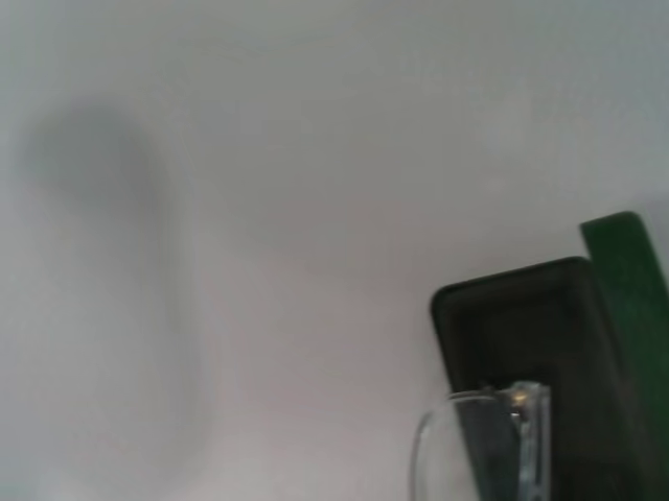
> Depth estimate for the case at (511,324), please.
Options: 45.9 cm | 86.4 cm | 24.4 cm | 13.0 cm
24.4 cm
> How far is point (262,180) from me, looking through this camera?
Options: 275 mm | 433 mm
275 mm
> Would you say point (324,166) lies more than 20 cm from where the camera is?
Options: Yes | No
Yes
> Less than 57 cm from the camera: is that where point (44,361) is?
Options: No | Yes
Yes
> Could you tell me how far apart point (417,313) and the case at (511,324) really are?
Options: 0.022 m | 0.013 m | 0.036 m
0.036 m
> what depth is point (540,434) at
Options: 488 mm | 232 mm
232 mm
